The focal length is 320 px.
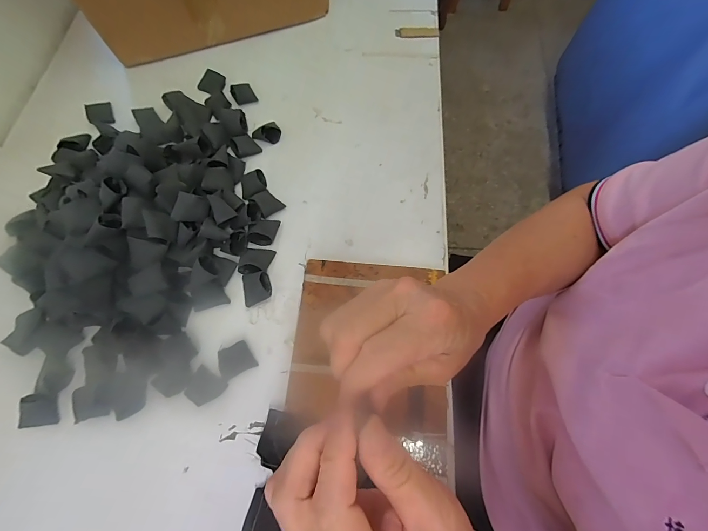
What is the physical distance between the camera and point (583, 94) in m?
1.293

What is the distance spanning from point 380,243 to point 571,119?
138.2cm

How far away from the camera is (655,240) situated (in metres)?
0.227

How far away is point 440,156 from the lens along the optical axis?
0.486 m

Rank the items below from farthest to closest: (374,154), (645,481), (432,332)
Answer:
1. (374,154)
2. (645,481)
3. (432,332)

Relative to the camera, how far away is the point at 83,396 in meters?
0.361

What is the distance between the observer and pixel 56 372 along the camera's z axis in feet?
1.251

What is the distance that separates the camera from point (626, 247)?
24.5 centimetres

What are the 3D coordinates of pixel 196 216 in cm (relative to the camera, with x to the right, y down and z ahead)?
(-19.7, -6.1, 40.4)

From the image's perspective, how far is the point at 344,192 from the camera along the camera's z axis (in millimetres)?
480

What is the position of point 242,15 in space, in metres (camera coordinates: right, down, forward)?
(-0.215, -0.483, 0.627)

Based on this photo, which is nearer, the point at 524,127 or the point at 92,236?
the point at 92,236

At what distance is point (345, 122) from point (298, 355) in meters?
0.367

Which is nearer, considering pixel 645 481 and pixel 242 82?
pixel 645 481

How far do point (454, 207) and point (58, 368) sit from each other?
4.246ft

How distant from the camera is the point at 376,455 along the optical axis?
0.140 meters

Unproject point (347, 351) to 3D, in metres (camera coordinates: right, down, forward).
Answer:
(-0.003, 0.044, 0.165)

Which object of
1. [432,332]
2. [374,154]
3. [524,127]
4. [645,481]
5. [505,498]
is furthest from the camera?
[524,127]

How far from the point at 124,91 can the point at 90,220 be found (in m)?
0.298

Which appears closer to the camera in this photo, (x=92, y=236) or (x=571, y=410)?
(x=571, y=410)

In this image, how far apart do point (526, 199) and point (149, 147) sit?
4.357 feet

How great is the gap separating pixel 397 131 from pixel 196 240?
0.338 metres

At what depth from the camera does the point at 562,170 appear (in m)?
1.387
